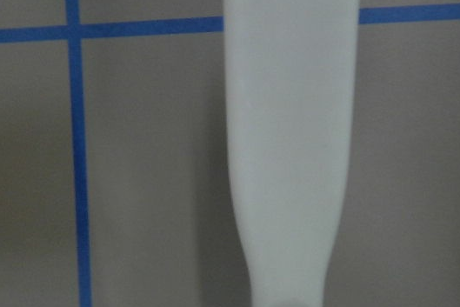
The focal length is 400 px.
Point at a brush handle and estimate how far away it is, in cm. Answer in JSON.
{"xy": [290, 18], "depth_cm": 10.0}
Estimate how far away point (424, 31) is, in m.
0.259
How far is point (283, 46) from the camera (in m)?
0.101
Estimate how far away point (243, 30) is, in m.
0.102
